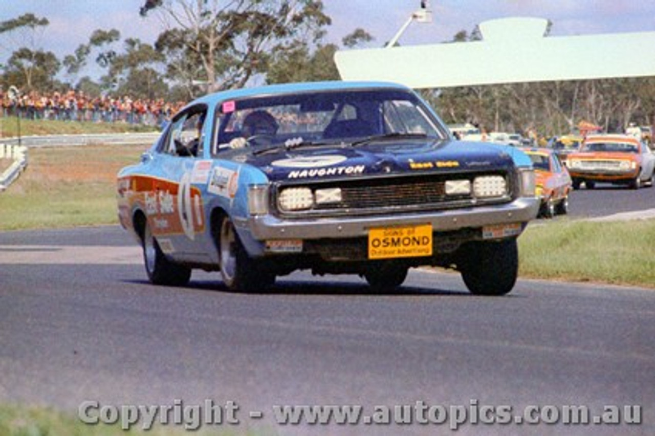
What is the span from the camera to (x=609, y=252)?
17.6 meters

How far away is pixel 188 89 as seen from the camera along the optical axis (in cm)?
7981

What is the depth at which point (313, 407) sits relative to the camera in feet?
19.1

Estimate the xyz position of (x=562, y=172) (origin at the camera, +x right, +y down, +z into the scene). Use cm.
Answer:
(450, -88, 3309)

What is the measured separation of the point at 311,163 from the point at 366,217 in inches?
19.2

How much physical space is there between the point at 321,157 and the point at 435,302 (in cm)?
127

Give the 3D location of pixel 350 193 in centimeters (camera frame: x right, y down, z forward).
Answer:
(14, -15, 1062)

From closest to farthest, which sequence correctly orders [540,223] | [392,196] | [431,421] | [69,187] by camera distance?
1. [431,421]
2. [392,196]
3. [540,223]
4. [69,187]

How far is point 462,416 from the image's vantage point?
564 cm

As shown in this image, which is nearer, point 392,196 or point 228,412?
point 228,412

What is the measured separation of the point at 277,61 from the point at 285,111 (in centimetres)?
6049

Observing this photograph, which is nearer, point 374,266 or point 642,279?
point 374,266

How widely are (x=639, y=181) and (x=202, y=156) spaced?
112ft

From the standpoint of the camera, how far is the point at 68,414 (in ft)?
18.4

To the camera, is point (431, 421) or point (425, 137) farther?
point (425, 137)

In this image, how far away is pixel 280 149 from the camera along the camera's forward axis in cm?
1136

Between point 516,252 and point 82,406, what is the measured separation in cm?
576

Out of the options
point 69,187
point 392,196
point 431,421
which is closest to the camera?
point 431,421

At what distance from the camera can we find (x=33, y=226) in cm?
3150

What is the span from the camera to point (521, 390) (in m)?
6.21

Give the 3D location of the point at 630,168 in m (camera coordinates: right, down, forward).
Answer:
(7.67, -1.26, 43.69)

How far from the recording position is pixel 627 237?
19172 mm

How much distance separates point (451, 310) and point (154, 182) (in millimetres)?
3997
